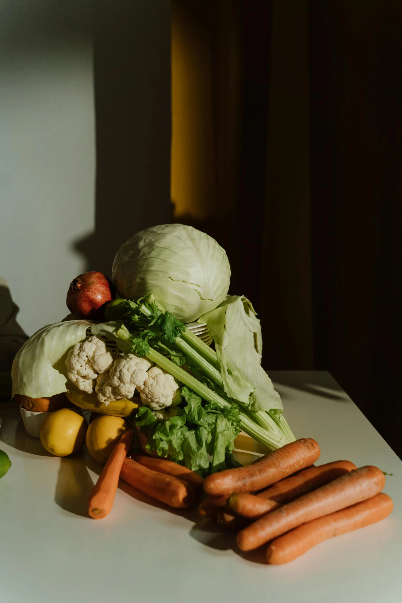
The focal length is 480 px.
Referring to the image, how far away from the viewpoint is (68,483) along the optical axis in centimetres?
96

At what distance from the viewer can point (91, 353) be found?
3.38 ft

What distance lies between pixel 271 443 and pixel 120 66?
1333mm

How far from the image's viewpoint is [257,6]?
157 centimetres

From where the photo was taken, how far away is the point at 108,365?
103 centimetres

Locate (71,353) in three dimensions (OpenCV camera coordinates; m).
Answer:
(-0.28, 0.11, 1.04)

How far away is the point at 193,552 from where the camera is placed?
0.77 meters

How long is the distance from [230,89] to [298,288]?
2.31ft

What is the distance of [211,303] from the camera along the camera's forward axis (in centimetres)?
114

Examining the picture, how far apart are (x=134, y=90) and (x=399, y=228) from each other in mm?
1024

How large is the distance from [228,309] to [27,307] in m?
0.93

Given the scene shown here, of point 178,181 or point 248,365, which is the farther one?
point 178,181

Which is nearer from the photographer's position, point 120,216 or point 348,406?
point 348,406

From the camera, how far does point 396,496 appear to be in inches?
36.1

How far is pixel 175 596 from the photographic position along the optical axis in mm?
678

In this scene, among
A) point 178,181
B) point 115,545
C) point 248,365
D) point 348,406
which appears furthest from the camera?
point 178,181

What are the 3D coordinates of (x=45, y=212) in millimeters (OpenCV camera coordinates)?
(-549, -315, 1680)

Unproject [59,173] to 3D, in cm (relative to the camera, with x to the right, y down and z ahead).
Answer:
(-50, -45, 167)

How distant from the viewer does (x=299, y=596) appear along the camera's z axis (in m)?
0.68

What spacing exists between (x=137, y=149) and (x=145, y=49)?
1.09 feet

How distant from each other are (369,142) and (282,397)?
91 centimetres

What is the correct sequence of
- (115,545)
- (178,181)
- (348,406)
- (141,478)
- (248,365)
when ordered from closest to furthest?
(115,545) < (141,478) < (248,365) < (348,406) < (178,181)

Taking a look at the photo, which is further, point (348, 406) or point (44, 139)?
point (44, 139)
